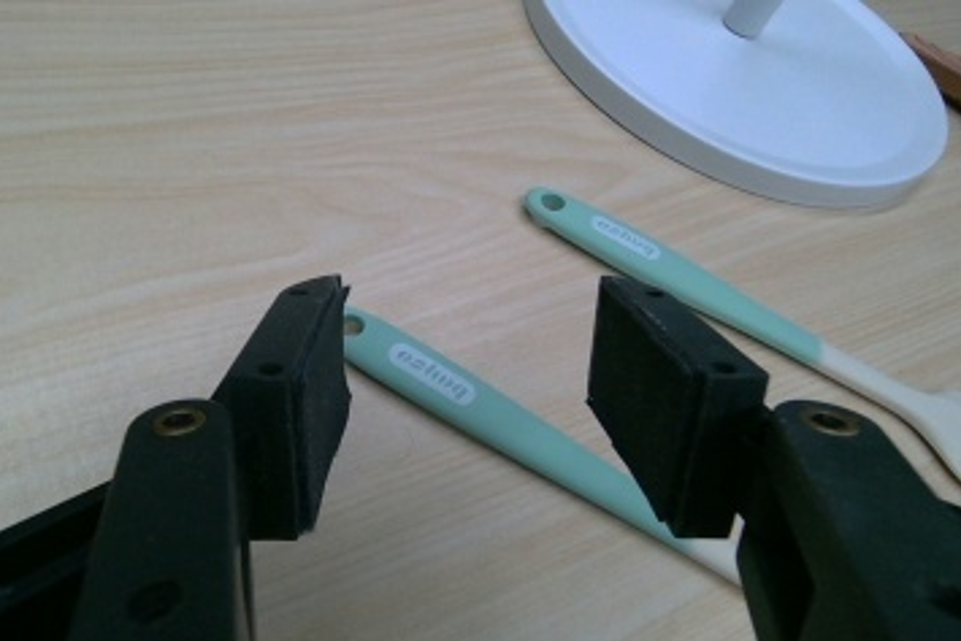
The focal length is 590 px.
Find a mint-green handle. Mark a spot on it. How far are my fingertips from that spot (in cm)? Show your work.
Where the fingertips would meet: at (485, 335), depth ~ 11.2 cm
Mint-green handle: at (610, 239), depth ~ 18.9 cm
Forward = object depth - fingertip depth = 18.9 - 11.2 = 7.7 cm
Right of the fingertips ~ 4.7 cm
Down from the fingertips ~ -3.0 cm
Total distance = sqrt(forward**2 + right**2 + down**2) = sqrt(7.7**2 + 4.7**2 + (-3.0)**2) = 9.5 cm
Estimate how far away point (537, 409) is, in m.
0.160
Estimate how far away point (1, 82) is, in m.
0.179
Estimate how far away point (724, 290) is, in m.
0.189
